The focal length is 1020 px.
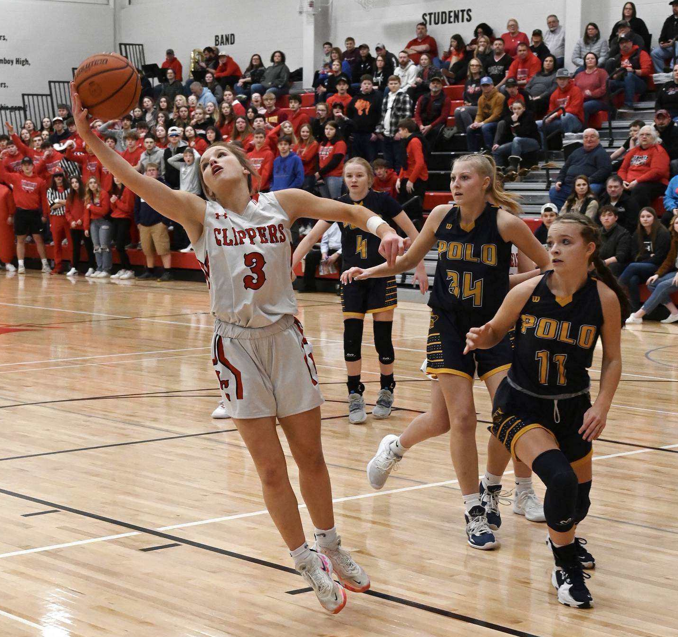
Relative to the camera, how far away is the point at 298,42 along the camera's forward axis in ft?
77.5

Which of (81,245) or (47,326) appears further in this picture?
(81,245)

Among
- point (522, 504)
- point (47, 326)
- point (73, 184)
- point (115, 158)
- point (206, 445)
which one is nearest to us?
point (115, 158)

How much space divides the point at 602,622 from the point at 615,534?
1119 millimetres

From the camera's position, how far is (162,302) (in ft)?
48.2

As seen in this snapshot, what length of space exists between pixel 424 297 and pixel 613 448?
8.46 m

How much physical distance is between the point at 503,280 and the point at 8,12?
24.6m

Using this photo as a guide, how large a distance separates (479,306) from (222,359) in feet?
4.81

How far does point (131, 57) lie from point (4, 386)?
20126 mm

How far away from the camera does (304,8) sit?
22.6 meters

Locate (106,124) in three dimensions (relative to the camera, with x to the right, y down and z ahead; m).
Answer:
(-4.85, -4.04, 21.17)

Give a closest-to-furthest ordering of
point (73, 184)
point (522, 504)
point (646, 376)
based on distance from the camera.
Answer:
point (522, 504) < point (646, 376) < point (73, 184)

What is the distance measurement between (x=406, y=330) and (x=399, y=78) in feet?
23.1

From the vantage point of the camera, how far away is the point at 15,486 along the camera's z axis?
5.36m

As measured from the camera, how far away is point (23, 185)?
19.7m

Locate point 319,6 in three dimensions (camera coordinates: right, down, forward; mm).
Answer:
(-432, -6919, 22586)

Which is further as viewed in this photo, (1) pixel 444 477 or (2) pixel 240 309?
(1) pixel 444 477

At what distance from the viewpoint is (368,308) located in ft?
24.2

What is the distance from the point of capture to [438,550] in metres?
4.41

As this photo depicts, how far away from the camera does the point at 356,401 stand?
7.14 m

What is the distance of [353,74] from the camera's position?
19.7 m

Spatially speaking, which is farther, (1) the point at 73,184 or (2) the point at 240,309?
(1) the point at 73,184

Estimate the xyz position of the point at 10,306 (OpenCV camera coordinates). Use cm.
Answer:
(-459, -17, 1421)
